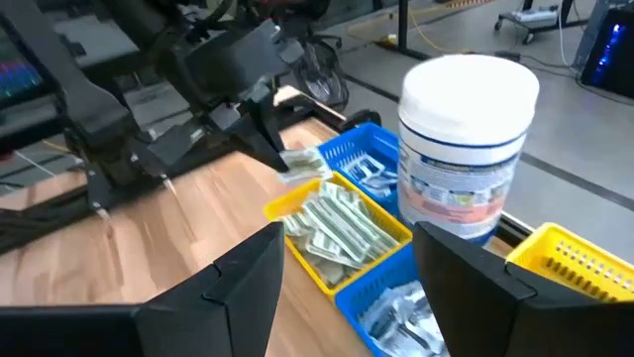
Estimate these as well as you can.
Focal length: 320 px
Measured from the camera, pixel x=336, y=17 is 4.105 m away.
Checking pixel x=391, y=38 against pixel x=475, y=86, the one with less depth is pixel x=475, y=86.
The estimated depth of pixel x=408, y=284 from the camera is 0.345 m.
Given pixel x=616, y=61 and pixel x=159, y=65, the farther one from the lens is pixel x=616, y=61.
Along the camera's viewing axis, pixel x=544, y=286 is 0.062 m out.
